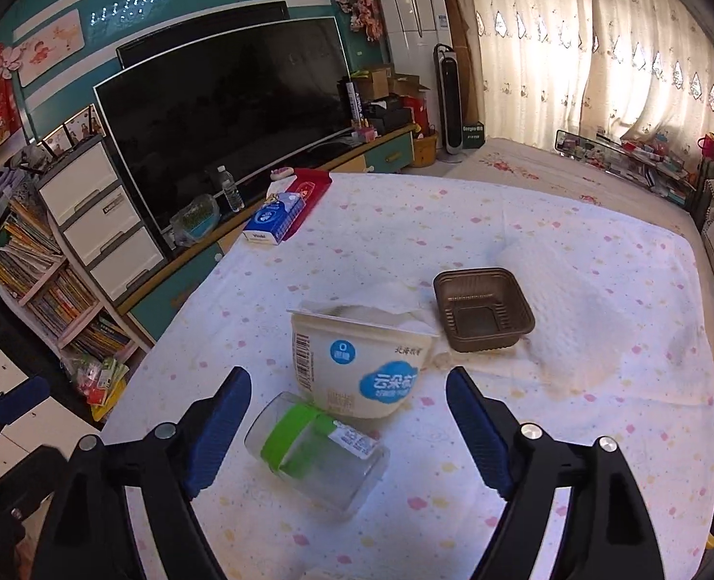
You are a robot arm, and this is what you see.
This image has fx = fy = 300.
Locate the brown plastic tray and estimate the distance from the camera (cm).
=> (483,310), 22.7 cm
Locate a white paper napkin and estimate the distance from the camera (cm).
=> (587,317), 19.4 cm
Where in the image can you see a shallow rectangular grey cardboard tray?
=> I don't see any shallow rectangular grey cardboard tray in this image.
Is the camera closer to pixel (271,151) than to the white yogurt tub? Write 1 for yes and 0 for no.
=> 0
What's the camera depth reading for pixel (407,238)?
=> 31.8 cm
Compute the depth of pixel (117,219) in camera coordinates.
=> 85.0 cm
